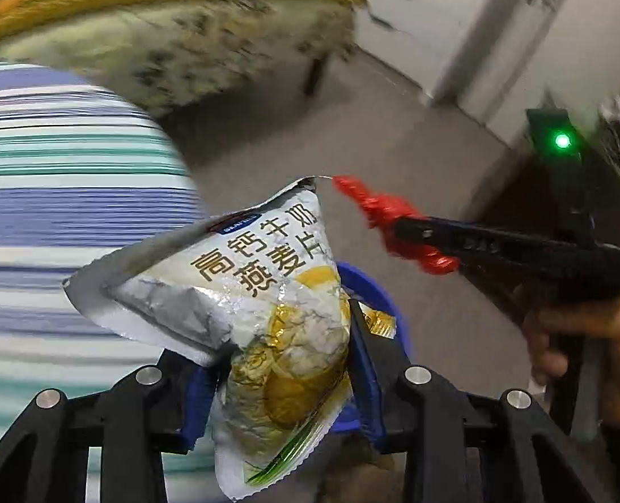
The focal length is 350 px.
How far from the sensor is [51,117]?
22.9cm

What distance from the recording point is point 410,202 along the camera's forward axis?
1.107 m

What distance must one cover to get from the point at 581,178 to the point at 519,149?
0.868 meters

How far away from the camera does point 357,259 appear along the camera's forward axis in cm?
88.8

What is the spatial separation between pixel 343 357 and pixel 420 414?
3.7 centimetres

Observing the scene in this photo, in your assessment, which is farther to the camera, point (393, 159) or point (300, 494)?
point (393, 159)

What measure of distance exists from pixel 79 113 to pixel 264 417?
29.7cm

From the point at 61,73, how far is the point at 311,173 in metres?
0.801

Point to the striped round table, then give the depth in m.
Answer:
(3, 211), 0.168 m

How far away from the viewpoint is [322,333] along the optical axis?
0.097 metres

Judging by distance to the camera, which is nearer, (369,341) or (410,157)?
(369,341)

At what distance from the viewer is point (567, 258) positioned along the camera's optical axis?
0.148 m

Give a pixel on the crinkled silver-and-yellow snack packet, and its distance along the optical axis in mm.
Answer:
(264, 325), 92 mm

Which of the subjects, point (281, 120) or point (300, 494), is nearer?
point (300, 494)

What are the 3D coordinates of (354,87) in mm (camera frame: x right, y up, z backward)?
(218, 758, -1487)

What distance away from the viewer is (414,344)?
0.801m

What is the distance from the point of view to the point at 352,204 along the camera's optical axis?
1000 millimetres

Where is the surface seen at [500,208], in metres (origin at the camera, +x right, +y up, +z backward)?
(0.503, 0.105, -0.814)

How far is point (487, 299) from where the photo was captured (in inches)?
38.95
